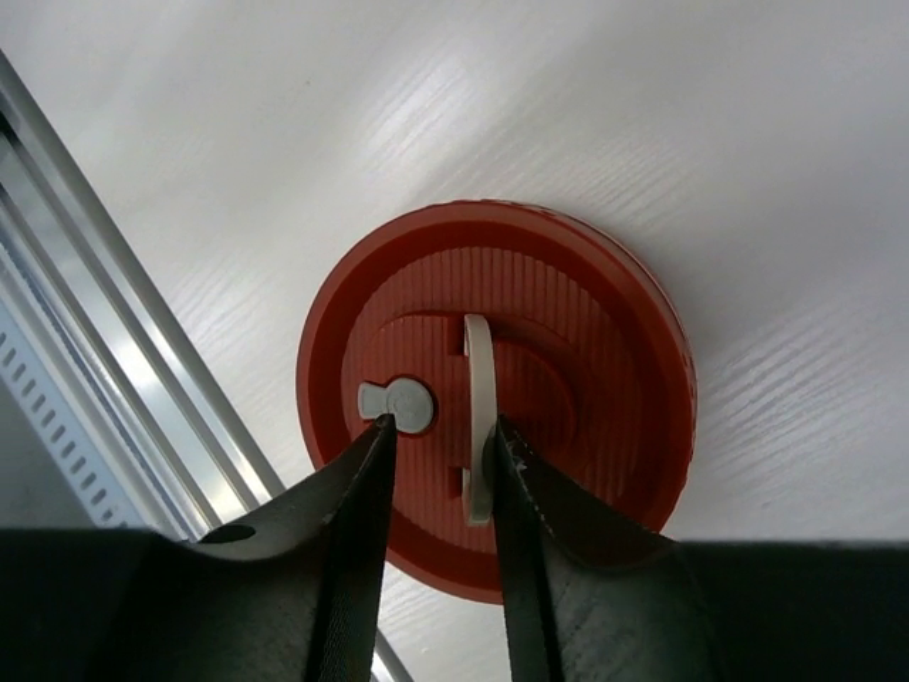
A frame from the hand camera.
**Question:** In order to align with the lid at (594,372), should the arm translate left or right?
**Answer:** right

